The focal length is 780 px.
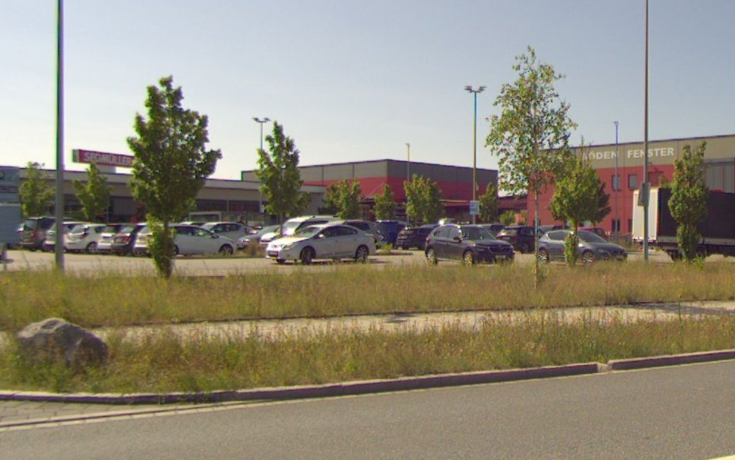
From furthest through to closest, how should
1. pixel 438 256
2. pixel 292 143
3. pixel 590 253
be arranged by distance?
pixel 292 143, pixel 590 253, pixel 438 256

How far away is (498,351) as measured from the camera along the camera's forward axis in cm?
919

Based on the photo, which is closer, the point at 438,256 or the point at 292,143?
the point at 438,256

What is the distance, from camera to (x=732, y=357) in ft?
31.2

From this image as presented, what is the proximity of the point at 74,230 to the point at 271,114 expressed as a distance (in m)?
12.0

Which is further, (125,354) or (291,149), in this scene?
(291,149)

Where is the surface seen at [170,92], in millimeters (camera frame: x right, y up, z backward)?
(-4757, 3256, -20499)

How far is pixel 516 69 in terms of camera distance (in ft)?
58.0

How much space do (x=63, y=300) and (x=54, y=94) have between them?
29.1 feet

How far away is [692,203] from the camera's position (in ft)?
93.0

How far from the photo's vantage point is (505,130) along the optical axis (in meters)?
18.7

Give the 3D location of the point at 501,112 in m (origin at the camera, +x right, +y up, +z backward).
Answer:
(3.14, 2.65, -18.10)

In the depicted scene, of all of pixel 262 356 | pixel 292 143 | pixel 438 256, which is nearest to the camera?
pixel 262 356

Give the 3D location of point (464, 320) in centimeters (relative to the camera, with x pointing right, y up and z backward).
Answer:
(149, -131, -1181)

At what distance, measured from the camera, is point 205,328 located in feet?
39.1

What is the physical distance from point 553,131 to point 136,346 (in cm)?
1196

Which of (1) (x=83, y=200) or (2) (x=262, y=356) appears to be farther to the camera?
(1) (x=83, y=200)

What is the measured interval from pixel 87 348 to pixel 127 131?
488 inches

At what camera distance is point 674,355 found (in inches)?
381

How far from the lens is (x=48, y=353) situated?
28.6 feet

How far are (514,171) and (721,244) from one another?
21412 millimetres

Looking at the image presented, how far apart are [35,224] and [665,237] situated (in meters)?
33.1

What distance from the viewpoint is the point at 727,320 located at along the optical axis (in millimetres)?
11064
